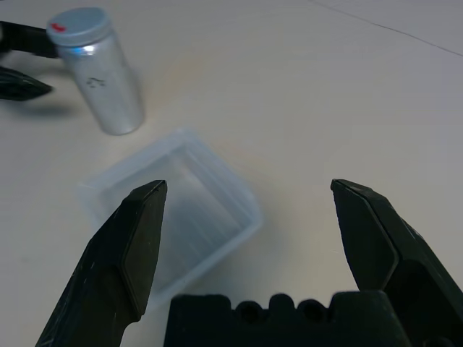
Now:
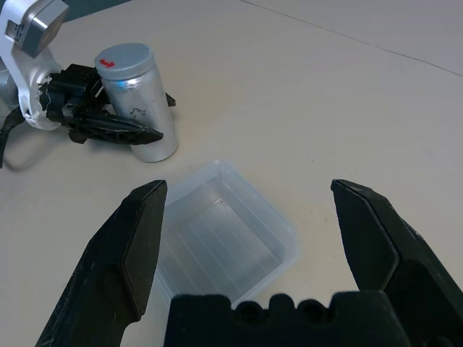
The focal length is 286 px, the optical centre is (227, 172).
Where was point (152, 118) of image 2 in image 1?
[112, 88]
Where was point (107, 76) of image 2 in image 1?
[59, 42]
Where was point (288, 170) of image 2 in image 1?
[254, 140]
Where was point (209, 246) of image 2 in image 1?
[173, 215]
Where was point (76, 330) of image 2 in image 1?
on the gripper
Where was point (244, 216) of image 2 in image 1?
[208, 186]
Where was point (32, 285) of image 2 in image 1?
out of view
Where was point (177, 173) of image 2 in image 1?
[143, 146]
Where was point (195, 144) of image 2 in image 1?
[163, 117]
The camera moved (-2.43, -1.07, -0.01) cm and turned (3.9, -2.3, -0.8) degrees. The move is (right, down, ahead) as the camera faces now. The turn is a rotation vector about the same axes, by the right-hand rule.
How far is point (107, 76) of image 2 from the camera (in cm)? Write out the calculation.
Match in image 1: (59, 42)
Lens distortion: small
Without the rotation = (59, 42) rotated by (-3.9, 2.3, 0.8) degrees = (80, 65)
Shift in x = 80 − 107 = -27 px
Pixels from centre = 80 − 227 = -147 px
Depth = (focal length × move right − pixels from centre × move ahead) ÷ shift = (286 × (-2.43) − (-147) × (-0.01)) ÷ (-27) = (-694.98 − 1.47) ÷ (-27) = -696.45 ÷ (-27) = 25.8 cm
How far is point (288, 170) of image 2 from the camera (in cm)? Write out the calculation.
Match in image 1: (254, 140)
Lens distortion: small
Without the rotation = (254, 140) rotated by (-3.9, 2.3, 0.8) degrees = (266, 160)
Shift in x = 266 − 288 = -22 px
Pixels from centre = 266 − 227 = 39 px
Depth = (focal length × move right − pixels from centre × move ahead) ÷ shift = (286 × (-2.43) − 39 × (-0.01)) ÷ (-22) = (-694.98 − (-0.39)) ÷ (-22) = -694.59 ÷ (-22) = 31.6 cm
